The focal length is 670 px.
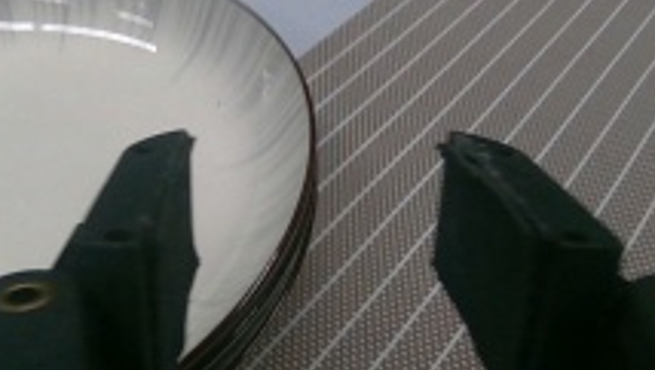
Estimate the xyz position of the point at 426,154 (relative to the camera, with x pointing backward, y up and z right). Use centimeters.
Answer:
(-23.8, 1.1, 3.4)

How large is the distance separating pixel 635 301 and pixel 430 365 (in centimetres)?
11.7

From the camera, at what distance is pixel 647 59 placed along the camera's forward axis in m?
0.279

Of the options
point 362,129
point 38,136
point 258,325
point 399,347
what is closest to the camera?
point 258,325

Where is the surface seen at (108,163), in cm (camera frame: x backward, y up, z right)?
(-21.8, 0.7, -7.4)

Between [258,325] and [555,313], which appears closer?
[555,313]

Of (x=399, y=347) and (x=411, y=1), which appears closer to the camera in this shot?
(x=399, y=347)

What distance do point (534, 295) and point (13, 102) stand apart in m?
0.210

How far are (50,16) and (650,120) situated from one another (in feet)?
0.732

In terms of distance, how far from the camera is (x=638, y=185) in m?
0.232

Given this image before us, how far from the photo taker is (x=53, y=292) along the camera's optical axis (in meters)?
0.070

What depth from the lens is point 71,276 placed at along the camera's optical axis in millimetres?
73

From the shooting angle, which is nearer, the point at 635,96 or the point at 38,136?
the point at 38,136

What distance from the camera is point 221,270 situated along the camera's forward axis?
0.190 m

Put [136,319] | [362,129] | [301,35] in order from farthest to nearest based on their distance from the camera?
[301,35] > [362,129] > [136,319]

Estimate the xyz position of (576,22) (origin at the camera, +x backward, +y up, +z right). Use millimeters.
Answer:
(-295, 70, 106)

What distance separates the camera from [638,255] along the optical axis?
0.212 meters

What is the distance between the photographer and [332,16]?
294 millimetres

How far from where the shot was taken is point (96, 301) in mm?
73

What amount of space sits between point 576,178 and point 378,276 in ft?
0.266

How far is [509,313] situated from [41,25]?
21.1 centimetres

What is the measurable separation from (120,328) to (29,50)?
19.5cm

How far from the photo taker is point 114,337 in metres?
0.074
